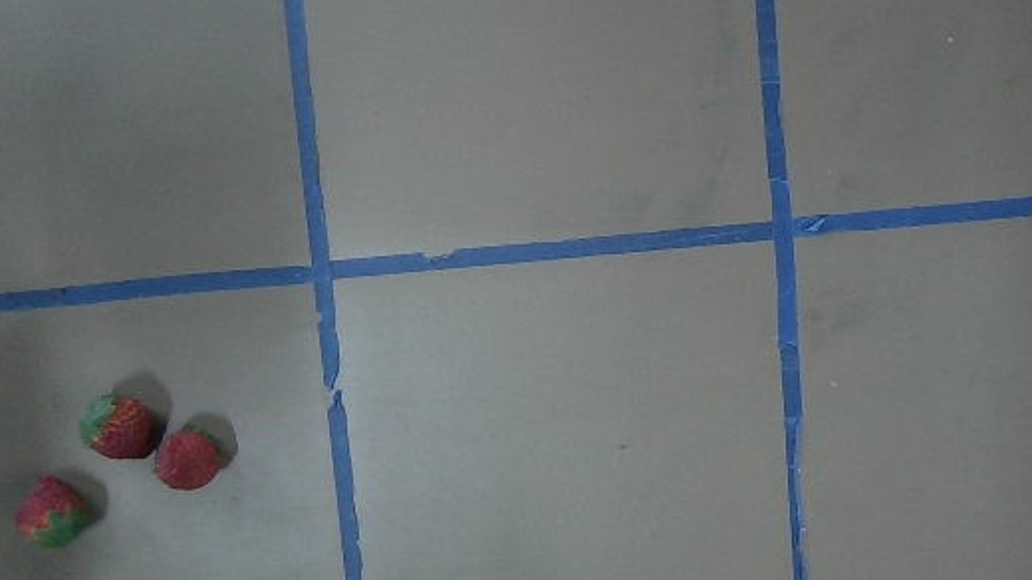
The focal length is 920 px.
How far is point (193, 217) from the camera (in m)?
0.482
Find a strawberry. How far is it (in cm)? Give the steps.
Position in the image: (52, 517)
Edge pixels: (30, 493), (75, 537)
Size in the image = √((75 - 30)² + (537 - 493)²) = 63 px
Actual size ≈ 3.3 cm
Depth = focal length · actual size / size in the image = 920 · 3.3 / 63 = 48.2 cm
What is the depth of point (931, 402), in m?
0.492
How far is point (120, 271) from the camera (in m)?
0.485
